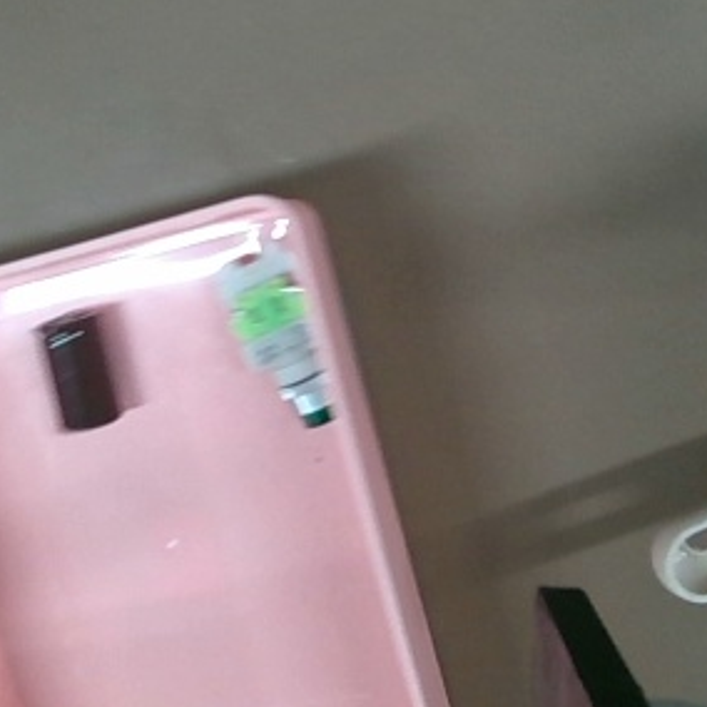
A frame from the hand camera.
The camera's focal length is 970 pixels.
[request] In a left-right flipped copy of this picture, which side would the white component be on relative to the dark block at (78, 372), left or right? Return JSON.
[reply] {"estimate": "left"}
[request] Approaching the white component to sweep it over to the dark block at (78, 372): come at it from the left or right, in camera terms? Return JSON.
[reply] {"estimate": "right"}
